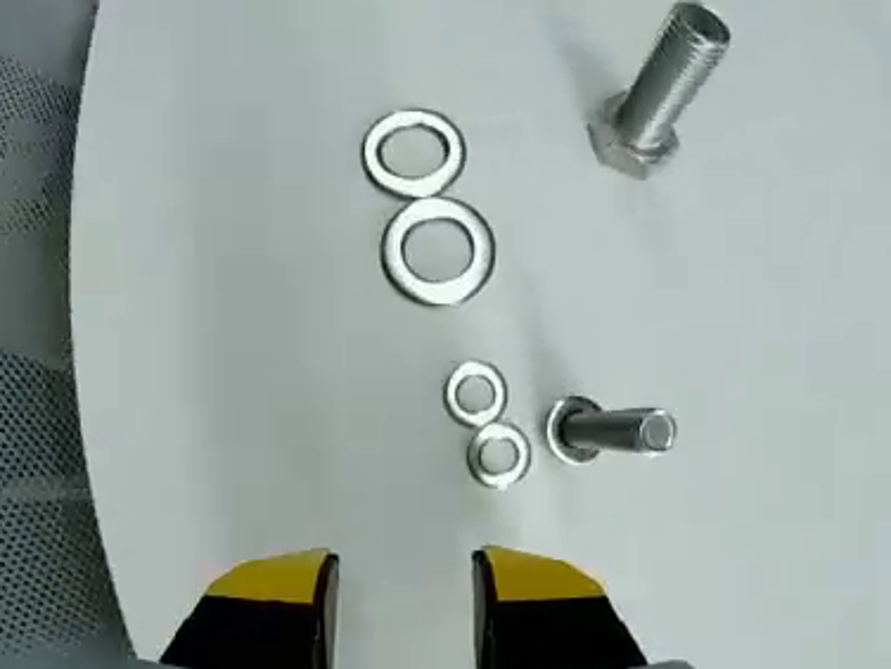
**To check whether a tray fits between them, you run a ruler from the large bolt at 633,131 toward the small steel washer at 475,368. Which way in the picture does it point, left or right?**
left

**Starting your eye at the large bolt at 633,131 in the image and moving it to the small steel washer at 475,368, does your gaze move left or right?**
left

